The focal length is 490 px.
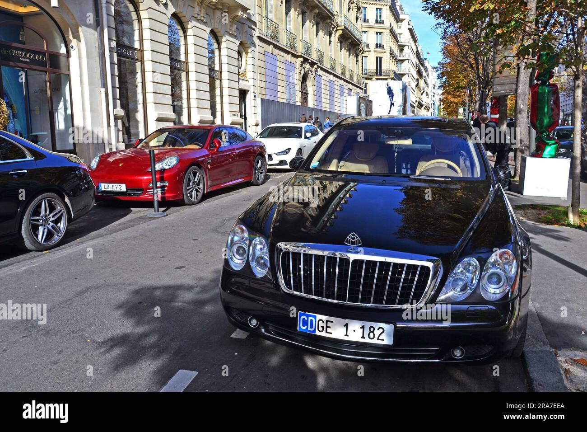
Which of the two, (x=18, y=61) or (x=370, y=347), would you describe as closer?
(x=370, y=347)

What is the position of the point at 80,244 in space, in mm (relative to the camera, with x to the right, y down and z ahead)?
(-2808, 371, 6383)

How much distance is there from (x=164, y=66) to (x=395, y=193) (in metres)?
16.7

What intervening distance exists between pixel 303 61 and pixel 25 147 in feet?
103

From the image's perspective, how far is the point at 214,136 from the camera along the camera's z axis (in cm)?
1041

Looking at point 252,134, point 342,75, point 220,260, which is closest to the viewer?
point 220,260

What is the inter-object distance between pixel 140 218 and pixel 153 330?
15.8ft

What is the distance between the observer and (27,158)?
583cm

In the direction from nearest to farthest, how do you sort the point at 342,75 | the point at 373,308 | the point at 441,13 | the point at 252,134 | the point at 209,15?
the point at 373,308
the point at 441,13
the point at 209,15
the point at 252,134
the point at 342,75

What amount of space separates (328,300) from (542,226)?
6452 millimetres

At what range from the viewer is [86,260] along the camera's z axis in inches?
219

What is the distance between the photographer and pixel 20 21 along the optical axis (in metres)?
13.0

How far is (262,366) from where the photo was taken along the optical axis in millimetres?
3029

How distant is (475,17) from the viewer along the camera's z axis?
10031mm

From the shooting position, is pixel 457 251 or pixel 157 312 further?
pixel 157 312

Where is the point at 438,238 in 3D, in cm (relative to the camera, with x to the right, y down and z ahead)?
(82, 13, 274)

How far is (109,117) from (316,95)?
85.3ft

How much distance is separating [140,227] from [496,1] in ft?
24.5

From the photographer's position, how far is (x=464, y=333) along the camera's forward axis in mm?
2545

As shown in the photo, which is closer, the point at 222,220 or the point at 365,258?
the point at 365,258

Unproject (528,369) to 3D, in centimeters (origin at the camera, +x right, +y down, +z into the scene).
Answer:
(147, 96, 303)

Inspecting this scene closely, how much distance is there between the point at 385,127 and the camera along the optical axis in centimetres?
461

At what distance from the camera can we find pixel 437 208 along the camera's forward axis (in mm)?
3193
